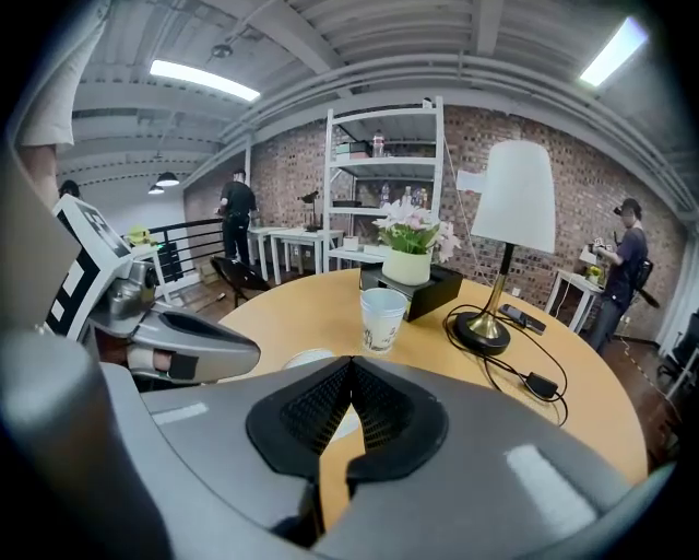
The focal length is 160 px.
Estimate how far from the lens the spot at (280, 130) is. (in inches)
Estimated at 80 in.
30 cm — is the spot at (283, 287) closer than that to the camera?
No.
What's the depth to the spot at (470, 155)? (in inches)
Maybe 49 in.
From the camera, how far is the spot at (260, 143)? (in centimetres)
Around 227 cm.
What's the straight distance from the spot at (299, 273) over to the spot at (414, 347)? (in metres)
Roughly 2.47 m.
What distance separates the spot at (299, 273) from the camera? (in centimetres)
The depth is 256 cm.
